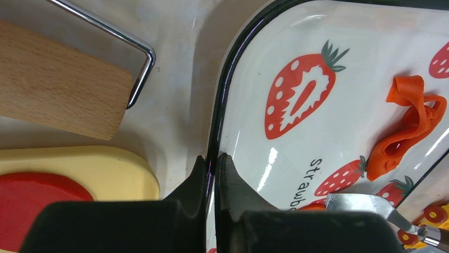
In top-left-origin pixel coordinates, is the y of the wooden roller minus the y of the red disc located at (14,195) negative or positive?
(A) negative
(B) positive
Answer: A
Would tapping the tray located at (393,37) from the left move it closer to the middle of the image?
(A) no
(B) yes
Answer: A
Seen from the wrist camera, if a straight sideways move brings the gripper against the wooden roller, which side of the wooden roller, right or left, stays untouched?
(A) right
(B) left
Answer: B
